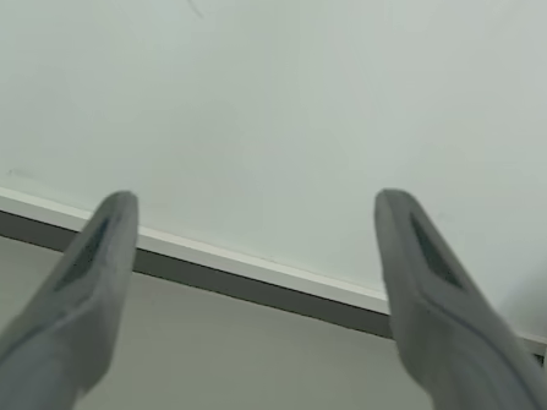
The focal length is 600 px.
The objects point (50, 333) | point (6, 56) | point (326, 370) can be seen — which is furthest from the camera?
point (326, 370)

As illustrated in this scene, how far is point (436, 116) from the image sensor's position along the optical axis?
67.2cm

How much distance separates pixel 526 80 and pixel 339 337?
40.3cm

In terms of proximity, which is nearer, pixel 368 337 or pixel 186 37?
pixel 186 37

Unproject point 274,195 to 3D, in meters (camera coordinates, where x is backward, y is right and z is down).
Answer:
(-0.715, 0.002, -0.012)

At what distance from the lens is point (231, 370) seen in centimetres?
70.6

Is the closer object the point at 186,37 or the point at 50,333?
the point at 50,333

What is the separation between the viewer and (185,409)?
0.639m

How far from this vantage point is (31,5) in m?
0.578

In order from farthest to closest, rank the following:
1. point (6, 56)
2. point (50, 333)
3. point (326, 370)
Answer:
point (326, 370) > point (6, 56) > point (50, 333)

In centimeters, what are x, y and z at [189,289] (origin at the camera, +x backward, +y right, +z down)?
(-77.8, -11.0, 11.1)

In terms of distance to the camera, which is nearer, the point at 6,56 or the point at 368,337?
the point at 6,56

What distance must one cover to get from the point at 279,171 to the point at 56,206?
269 millimetres

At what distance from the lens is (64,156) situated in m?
0.669

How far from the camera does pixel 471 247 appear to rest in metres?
0.775

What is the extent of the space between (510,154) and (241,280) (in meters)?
0.366

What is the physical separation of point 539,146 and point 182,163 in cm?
41.5

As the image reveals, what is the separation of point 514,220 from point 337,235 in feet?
0.734

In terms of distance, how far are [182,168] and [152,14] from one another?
17.9 centimetres

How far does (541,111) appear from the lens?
0.677m

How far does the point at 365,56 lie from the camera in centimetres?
62.9

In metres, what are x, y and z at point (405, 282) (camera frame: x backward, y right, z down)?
(-0.095, 0.021, 0.012)

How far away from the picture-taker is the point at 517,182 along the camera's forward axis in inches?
28.57
